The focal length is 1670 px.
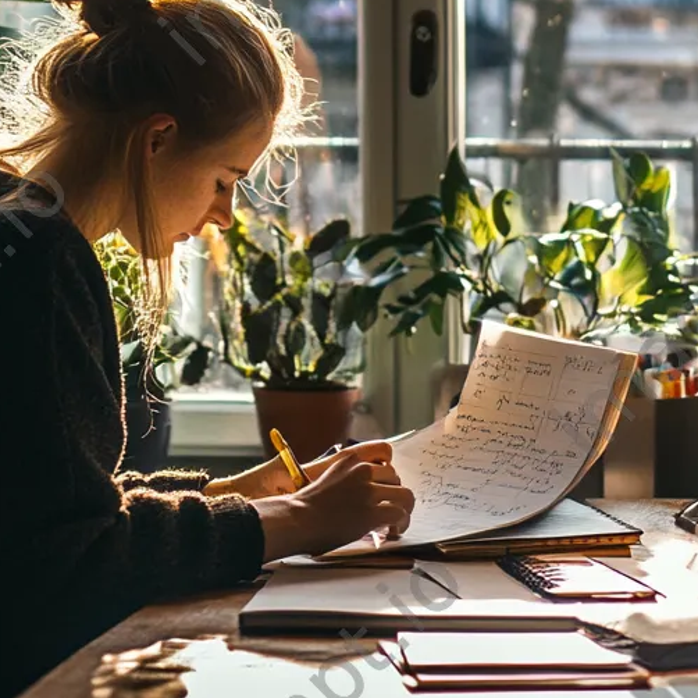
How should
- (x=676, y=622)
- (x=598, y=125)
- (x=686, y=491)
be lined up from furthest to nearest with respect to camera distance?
(x=598, y=125)
(x=686, y=491)
(x=676, y=622)

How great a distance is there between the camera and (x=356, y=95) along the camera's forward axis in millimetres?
2573

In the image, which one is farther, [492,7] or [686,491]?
[492,7]

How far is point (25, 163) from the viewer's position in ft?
5.12

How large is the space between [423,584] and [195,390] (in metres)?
1.29

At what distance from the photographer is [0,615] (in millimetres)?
1320

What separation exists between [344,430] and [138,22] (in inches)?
35.3

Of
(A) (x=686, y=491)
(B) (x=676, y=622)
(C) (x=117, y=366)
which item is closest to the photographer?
(B) (x=676, y=622)

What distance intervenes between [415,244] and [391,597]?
39.0 inches

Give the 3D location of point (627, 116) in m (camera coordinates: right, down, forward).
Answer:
(0.43, -0.36, 2.52)

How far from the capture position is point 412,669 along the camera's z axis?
1.14 metres

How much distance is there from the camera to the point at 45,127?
1586 millimetres

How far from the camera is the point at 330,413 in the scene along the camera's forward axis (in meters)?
2.31

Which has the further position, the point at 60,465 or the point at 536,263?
the point at 536,263

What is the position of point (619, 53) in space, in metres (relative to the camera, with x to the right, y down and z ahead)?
(0.41, -0.45, 2.52)

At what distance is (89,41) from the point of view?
5.22 ft

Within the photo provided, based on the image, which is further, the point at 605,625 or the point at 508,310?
the point at 508,310

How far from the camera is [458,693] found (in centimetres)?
110

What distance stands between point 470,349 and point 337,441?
0.31 m

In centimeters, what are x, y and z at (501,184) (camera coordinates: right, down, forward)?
(23, -25, 255)

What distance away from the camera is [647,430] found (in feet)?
6.72

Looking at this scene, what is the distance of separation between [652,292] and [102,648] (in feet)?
3.78

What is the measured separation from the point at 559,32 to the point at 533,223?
0.30m
